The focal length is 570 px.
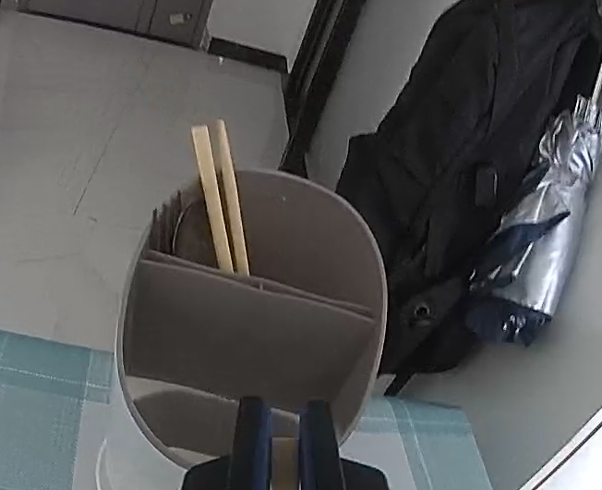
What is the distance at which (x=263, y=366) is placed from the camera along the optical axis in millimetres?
250

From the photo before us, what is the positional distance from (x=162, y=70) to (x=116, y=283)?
1229mm

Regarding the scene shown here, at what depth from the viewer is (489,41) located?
1.442 feet

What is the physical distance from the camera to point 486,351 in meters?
0.570

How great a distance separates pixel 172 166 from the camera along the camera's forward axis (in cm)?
144.1

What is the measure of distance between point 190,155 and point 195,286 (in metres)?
1.345

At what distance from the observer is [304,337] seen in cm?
24.5

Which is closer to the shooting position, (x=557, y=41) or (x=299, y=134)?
(x=557, y=41)

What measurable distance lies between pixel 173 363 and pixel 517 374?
1.264 feet

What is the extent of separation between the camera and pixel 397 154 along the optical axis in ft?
1.588

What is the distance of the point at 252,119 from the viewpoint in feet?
6.149

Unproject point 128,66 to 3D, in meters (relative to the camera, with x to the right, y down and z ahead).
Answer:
(-0.624, -0.662, 1.953)

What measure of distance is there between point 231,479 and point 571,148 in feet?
1.434

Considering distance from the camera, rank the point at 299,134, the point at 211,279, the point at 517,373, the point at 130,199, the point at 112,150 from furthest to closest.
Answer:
the point at 112,150 > the point at 130,199 > the point at 299,134 > the point at 517,373 > the point at 211,279

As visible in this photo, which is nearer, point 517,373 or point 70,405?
point 70,405

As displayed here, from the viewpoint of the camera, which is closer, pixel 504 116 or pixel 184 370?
pixel 184 370

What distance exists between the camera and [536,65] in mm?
435

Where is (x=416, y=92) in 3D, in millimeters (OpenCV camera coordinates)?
(129, -169, 608)

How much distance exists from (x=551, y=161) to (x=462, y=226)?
99 mm

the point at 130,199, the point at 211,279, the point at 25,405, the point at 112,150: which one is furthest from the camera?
the point at 112,150

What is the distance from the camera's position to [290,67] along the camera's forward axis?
2409 millimetres

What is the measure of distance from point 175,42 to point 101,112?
0.907 metres

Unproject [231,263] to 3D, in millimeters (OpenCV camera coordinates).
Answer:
(-31, 8, 256)
